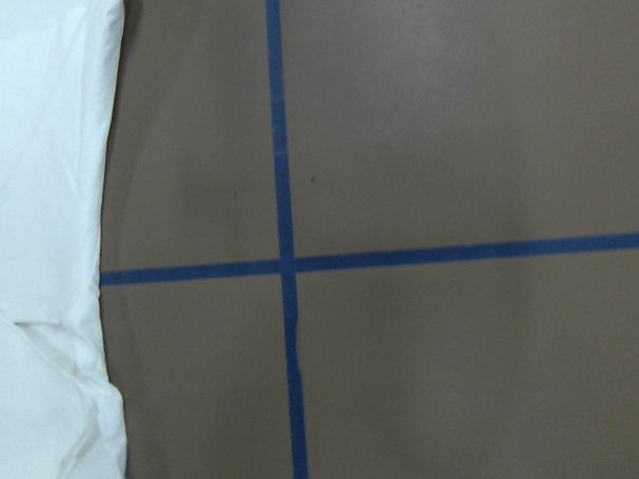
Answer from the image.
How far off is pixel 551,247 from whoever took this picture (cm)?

It's 30.5 centimetres away.

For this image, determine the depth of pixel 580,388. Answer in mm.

It's roughly 298 millimetres from the lens.

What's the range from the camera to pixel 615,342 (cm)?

It's 29.8 centimetres away.

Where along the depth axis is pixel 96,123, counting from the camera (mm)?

The camera is 334 millimetres from pixel 96,123.

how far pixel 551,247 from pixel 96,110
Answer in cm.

About 31.4 centimetres, straight-line.

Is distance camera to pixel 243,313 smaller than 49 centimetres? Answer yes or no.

yes

